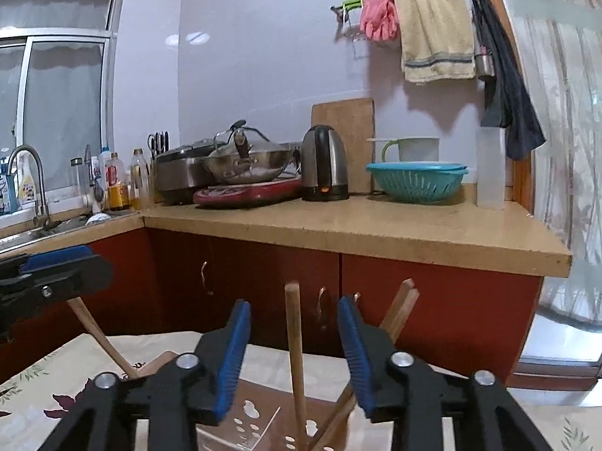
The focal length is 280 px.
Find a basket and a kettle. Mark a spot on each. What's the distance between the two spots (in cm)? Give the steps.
Basket: at (407, 182), depth ≈ 68.4 cm
Kettle: at (322, 150), depth ≈ 77.5 cm
Offset in the image plane ≈ 23.5 cm
Depth offset = 77.5 - 68.4 = 9.1 cm
Distance = sqrt(offset in the image plane^2 + depth offset^2) = sqrt(23.5^2 + 9.1^2) = 25.2 cm
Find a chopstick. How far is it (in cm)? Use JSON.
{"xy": [407, 296], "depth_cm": 15.1}
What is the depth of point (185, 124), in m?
1.504
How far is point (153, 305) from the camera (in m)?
0.934
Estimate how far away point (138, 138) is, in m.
1.337
